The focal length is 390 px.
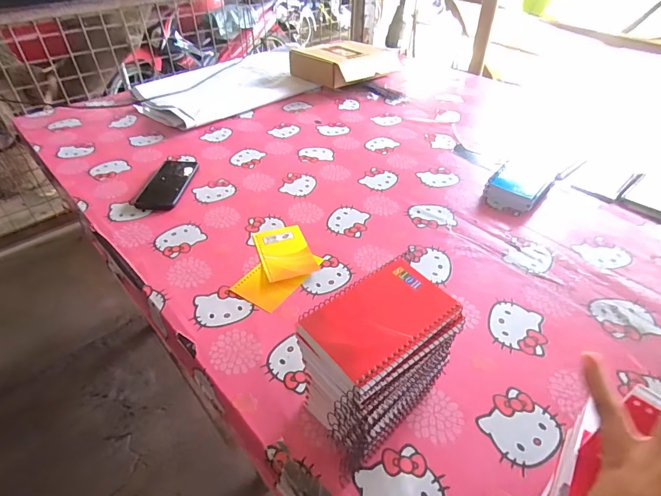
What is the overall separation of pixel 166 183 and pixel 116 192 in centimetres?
9.5

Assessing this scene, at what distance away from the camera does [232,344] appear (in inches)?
19.92

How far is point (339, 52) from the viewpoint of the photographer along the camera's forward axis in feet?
3.974

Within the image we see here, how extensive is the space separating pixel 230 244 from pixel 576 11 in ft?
5.764

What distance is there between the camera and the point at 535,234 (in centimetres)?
68.1

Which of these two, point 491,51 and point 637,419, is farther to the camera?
point 491,51

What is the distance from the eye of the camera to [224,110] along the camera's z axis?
104.8 centimetres

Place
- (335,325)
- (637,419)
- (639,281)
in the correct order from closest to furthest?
1. (637,419)
2. (335,325)
3. (639,281)

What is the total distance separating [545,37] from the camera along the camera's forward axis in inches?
66.99

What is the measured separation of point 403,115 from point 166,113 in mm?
632

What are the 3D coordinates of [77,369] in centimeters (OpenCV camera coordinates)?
(-92.8, 44.6, 144.1)

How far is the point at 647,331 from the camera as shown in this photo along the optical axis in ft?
1.729

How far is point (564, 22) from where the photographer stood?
1.629 m

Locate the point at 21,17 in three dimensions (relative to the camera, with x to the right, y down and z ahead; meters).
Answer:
(-0.780, -0.580, 0.990)

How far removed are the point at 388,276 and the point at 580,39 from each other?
1809 millimetres

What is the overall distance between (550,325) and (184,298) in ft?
1.673

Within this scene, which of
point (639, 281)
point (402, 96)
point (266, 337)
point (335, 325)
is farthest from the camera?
point (402, 96)

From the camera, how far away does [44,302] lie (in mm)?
1347

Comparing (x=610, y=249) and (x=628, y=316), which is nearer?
(x=628, y=316)

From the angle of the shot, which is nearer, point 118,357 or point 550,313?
point 550,313

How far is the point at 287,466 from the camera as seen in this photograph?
397 mm

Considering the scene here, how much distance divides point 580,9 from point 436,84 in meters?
0.823

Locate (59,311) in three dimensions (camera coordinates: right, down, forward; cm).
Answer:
(-95.6, 22.5, 138.9)
